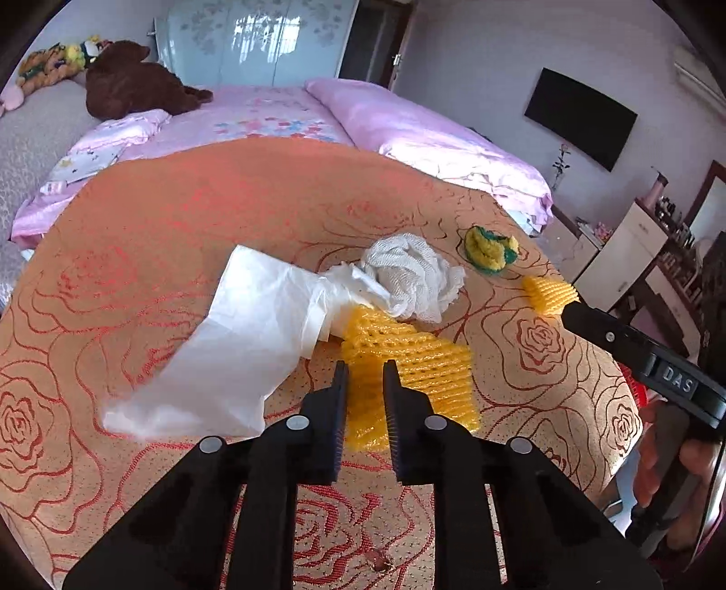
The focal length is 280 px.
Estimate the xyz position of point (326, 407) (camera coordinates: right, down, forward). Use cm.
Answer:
(-1.2, 3.4, 8.6)

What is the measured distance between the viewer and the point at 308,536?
0.287ft

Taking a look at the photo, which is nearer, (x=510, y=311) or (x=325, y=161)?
(x=510, y=311)

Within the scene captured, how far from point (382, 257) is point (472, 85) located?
10.412 feet

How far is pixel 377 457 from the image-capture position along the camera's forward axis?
12.1 cm

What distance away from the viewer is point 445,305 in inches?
7.10

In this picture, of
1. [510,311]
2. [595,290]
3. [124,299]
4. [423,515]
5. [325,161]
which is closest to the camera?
[423,515]

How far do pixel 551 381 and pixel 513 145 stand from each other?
255.8cm

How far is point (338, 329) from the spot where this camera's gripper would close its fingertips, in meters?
0.027

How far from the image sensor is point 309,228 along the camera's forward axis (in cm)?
22.1

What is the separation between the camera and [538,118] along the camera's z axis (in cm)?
155.5

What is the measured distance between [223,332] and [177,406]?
4.8 cm

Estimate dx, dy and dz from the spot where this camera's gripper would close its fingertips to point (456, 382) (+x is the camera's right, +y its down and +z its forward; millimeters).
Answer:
(47, 5, 1)

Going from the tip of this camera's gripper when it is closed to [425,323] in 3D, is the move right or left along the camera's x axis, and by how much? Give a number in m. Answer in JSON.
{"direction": "right", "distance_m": 0.043}

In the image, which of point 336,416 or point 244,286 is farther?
point 244,286

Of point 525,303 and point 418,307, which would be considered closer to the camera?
point 418,307

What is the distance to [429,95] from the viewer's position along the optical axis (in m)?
2.742

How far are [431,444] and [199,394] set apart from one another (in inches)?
4.08

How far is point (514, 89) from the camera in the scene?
1677mm

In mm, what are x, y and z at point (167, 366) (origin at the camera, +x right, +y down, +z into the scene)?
(-102, 33, 118)

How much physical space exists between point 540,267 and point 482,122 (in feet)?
8.945

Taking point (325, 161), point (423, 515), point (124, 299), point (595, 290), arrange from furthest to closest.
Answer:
point (595, 290), point (325, 161), point (124, 299), point (423, 515)

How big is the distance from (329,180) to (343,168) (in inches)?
2.01

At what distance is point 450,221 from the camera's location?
300 mm

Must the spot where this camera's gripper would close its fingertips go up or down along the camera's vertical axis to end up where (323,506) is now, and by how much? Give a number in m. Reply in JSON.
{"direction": "down", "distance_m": 0.055}

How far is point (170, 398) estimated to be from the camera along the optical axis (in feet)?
0.344

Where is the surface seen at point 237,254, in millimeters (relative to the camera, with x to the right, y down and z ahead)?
(-68, -26, 140)
